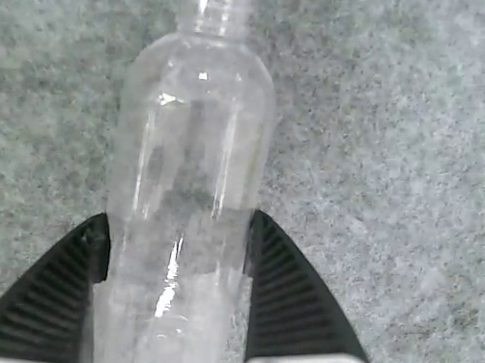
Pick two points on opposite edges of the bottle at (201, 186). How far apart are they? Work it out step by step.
Physical span ≈ 4.9 cm
Edges: (110, 172), (257, 196)
Apparent span = √((257 - 110)² + (196 - 172)²) = 149 px
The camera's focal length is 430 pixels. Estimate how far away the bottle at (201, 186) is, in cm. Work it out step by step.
Depth = focal length · physical span / apparent span = 430 · 4.9 / 149 = 14.1 cm
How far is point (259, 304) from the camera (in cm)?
9.8
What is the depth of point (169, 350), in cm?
14.9
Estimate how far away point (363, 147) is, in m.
0.157
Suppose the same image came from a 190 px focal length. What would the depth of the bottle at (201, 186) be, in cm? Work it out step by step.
Depth = focal length · physical span / apparent span = 190 · 4.9 / 149 = 6.2 cm
